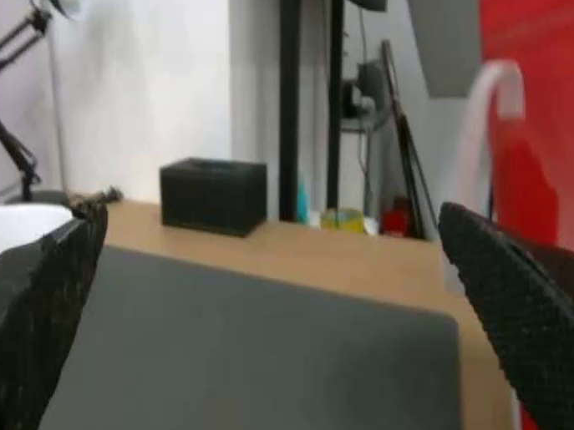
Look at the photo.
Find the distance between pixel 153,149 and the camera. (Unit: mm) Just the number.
991
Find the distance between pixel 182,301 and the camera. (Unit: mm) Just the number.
585
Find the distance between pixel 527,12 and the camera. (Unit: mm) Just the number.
243
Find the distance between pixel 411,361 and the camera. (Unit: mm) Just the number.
484
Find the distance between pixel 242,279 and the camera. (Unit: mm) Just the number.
648
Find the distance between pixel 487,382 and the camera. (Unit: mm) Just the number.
456
